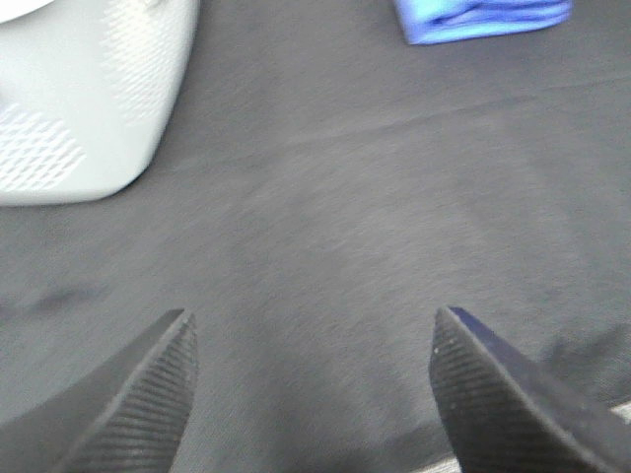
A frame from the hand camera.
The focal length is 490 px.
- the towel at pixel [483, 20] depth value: 0.515 m.
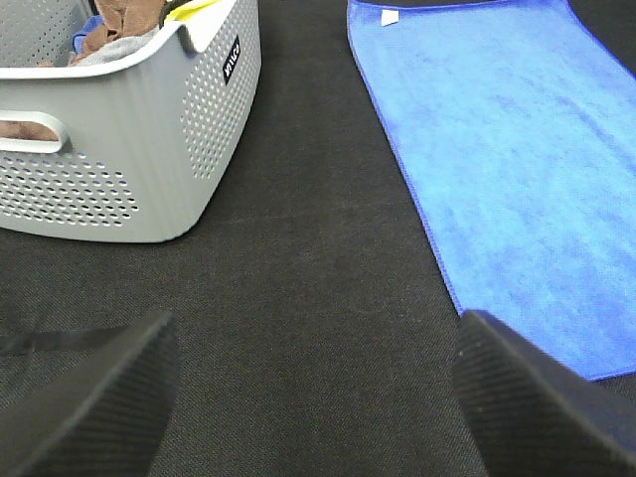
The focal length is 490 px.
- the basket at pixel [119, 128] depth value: 0.340 m.
